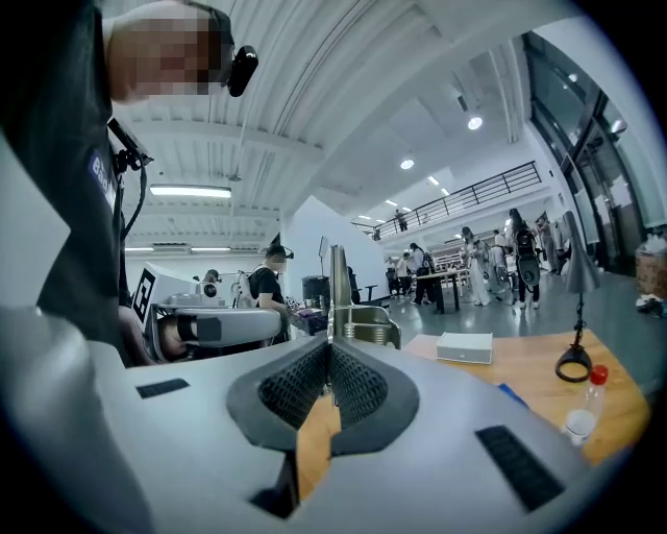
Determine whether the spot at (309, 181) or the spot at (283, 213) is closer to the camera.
The spot at (309, 181).

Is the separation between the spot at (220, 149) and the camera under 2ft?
No.

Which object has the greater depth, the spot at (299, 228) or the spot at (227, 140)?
The spot at (299, 228).

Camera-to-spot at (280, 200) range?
9.6ft.

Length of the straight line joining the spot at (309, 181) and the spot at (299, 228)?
4.3ft.

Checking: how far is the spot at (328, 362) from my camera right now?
0.3ft.

